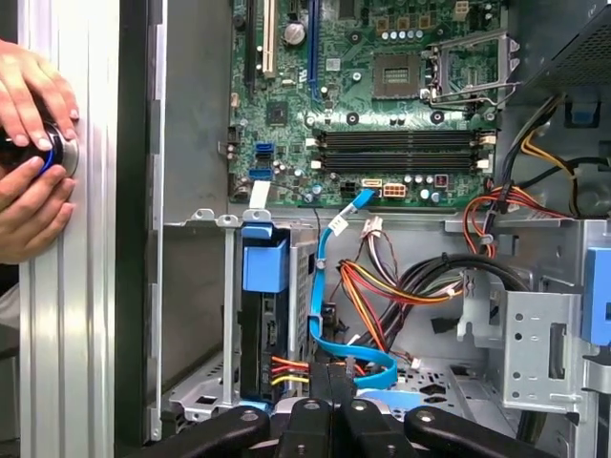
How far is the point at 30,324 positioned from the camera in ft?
1.436

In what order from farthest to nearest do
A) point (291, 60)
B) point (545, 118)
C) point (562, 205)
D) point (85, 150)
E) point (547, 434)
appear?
point (85, 150) > point (291, 60) > point (562, 205) > point (545, 118) > point (547, 434)

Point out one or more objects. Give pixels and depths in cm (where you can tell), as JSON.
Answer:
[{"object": "blue data cable", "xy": [318, 288]}, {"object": "disk", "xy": [264, 334], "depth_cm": 22.6}]

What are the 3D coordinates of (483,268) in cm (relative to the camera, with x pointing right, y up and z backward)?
(12.9, -2.5, -27.2)

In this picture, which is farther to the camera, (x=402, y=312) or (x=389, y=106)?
(x=389, y=106)

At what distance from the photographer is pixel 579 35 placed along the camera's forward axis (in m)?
0.211

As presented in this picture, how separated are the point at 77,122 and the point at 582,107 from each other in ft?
1.653

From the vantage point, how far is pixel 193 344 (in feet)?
1.001

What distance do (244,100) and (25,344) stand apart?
38.2 cm

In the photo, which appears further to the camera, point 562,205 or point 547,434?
point 562,205

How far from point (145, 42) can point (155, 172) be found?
0.242ft

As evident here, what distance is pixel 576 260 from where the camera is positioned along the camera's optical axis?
0.624 feet

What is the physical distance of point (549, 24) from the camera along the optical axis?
24.6 cm

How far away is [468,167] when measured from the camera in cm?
32.4

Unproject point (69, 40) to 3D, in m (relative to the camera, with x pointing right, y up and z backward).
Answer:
(-0.266, 0.218, -0.419)

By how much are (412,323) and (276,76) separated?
0.269 metres

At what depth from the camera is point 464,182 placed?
0.331 metres

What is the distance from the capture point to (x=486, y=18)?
1.039 ft
